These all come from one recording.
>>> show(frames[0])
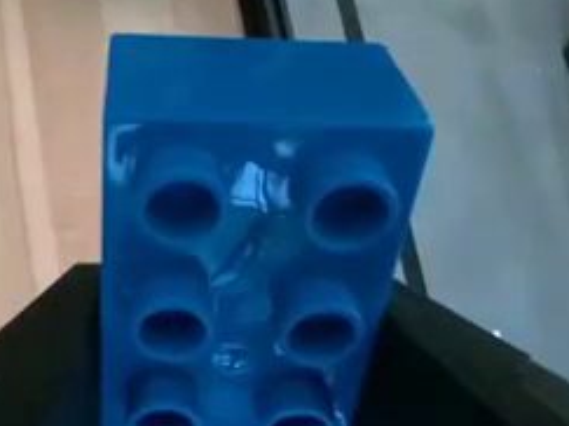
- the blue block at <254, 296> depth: 3 inches
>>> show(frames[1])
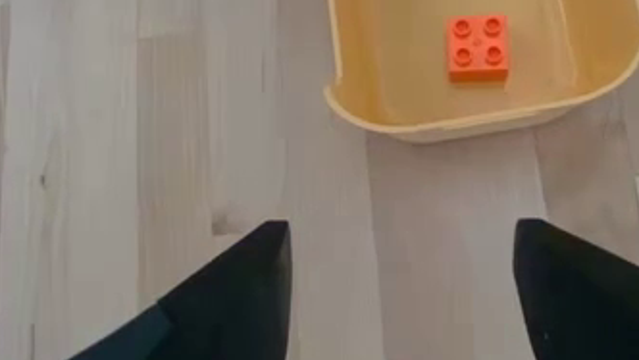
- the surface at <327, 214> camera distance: 14 inches
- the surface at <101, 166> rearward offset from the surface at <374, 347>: 2 inches
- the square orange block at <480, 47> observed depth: 13 inches
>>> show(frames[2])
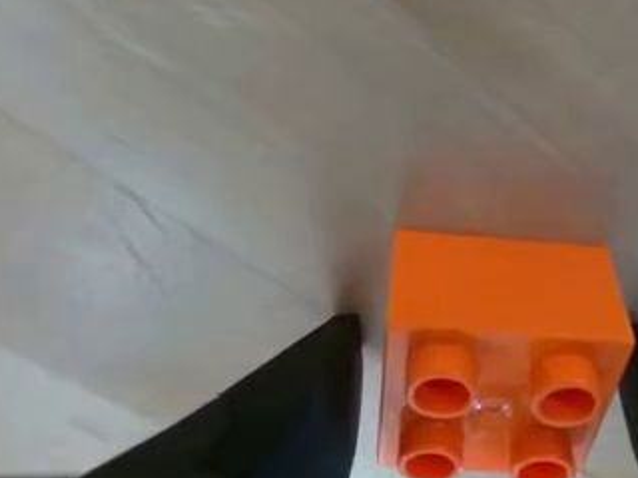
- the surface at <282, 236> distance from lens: 4 inches
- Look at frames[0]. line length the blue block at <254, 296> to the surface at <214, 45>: 1 inch
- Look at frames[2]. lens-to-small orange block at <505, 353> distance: 3 inches
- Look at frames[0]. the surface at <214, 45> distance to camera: 3 inches
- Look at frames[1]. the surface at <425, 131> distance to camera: 11 inches
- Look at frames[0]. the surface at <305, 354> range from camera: 3 inches
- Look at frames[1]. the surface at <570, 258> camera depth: 3 inches
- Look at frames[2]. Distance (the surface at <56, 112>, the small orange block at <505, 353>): 3 inches
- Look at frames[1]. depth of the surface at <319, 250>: 14 inches
